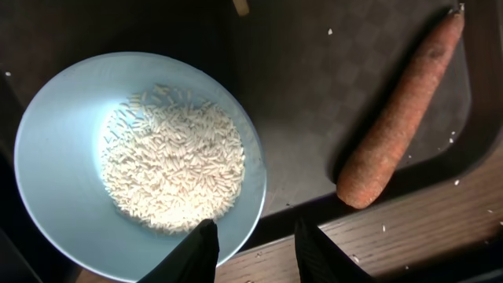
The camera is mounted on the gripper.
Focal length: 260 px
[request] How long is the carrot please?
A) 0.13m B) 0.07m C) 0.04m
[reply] A) 0.13m
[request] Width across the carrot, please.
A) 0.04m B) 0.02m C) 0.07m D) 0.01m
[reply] B) 0.02m
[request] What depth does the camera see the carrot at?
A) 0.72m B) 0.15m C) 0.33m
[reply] B) 0.15m
